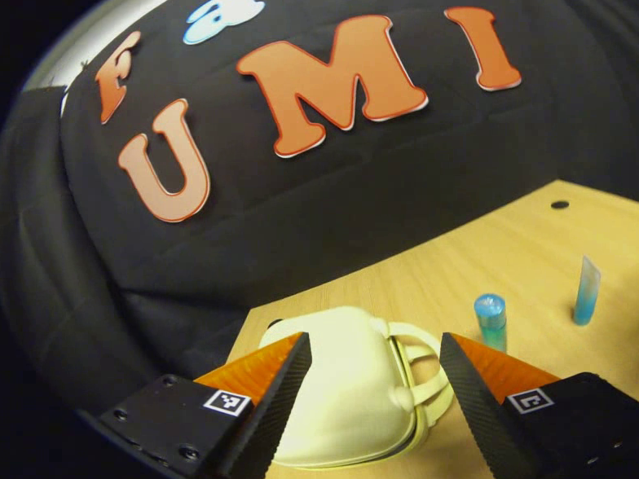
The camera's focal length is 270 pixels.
**40 cm — is the spot at pixel (507, 123) closer than that to the camera?**
no

**Which of the spot at pixel (470, 381) and the spot at pixel (486, 284) is at the front, depth-wise? Answer in a sentence.**
The closer one is the spot at pixel (470, 381).

**Give the depth of the spot at pixel (553, 159) relative to the camera. Tell me briefly.**
Roughly 52.7 cm.

**Is the spot at pixel (416, 100) at a shallower depth than the spot at pixel (279, 300)?**
yes

**please estimate depth for the spot at pixel (169, 121)
Tell me briefly.**
Somewhere near 54.6 cm.

**Distance between the spot at pixel (169, 121) and the spot at pixel (486, 284) please
Tell me briefly.**
About 90.8 cm, straight-line.

